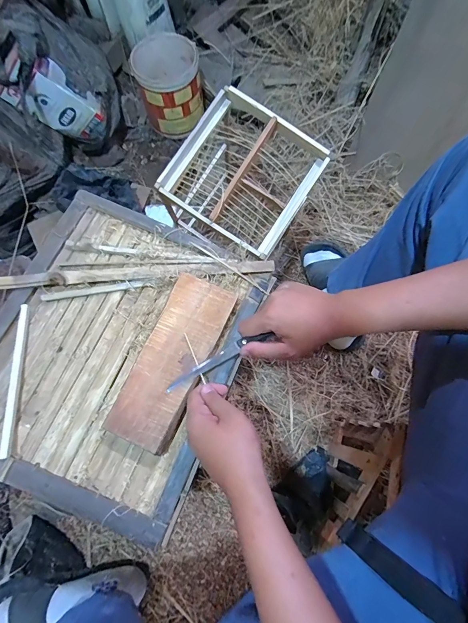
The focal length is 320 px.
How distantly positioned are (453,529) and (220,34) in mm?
1325

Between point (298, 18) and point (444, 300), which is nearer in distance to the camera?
point (444, 300)

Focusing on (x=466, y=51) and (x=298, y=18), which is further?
(x=298, y=18)

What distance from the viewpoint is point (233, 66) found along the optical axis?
0.992 m

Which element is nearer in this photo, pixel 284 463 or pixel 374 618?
pixel 374 618

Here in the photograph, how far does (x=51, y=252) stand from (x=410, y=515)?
58.6 cm

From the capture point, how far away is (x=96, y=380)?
445 mm

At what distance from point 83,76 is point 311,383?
3.301 feet

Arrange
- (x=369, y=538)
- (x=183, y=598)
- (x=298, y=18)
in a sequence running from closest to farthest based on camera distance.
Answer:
(x=369, y=538) < (x=183, y=598) < (x=298, y=18)

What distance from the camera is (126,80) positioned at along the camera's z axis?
105.6 cm

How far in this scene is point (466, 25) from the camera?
2.252 feet

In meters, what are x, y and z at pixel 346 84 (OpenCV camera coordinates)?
(0.310, -0.624, 0.882)

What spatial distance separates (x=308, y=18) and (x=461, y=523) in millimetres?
1236

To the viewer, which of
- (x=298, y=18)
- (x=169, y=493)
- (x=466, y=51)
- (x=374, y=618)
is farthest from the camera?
(x=298, y=18)

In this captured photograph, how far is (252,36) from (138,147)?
0.505 meters

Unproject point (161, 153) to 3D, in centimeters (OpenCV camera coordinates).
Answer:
(-22.6, -49.1, 99.7)

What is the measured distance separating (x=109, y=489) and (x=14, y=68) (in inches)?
37.19

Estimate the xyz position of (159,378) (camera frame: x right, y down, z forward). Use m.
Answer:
(-0.097, 0.087, 0.415)

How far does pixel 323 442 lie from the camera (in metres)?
0.754

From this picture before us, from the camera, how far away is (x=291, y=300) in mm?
401

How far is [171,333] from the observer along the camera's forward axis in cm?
43.3

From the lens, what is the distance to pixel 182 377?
1.365 ft

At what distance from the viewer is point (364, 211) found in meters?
0.831
